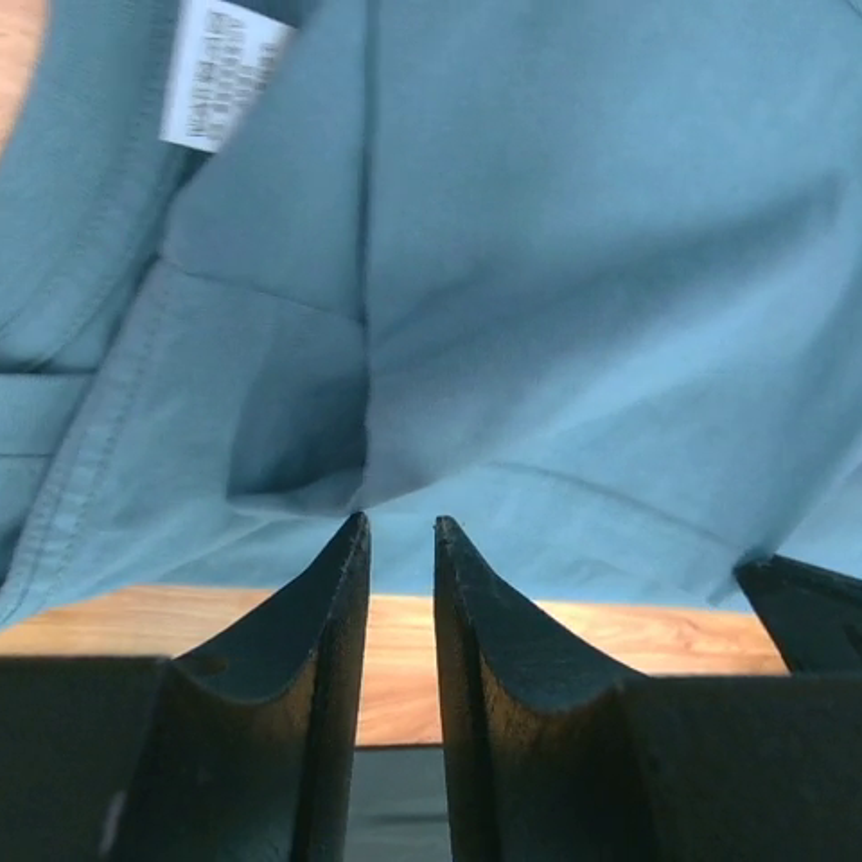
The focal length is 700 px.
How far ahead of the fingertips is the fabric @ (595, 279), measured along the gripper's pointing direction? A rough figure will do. 6 cm
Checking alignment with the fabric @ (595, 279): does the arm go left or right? right
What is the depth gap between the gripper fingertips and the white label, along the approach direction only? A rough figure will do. 5 cm
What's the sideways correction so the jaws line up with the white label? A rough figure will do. 3 cm left
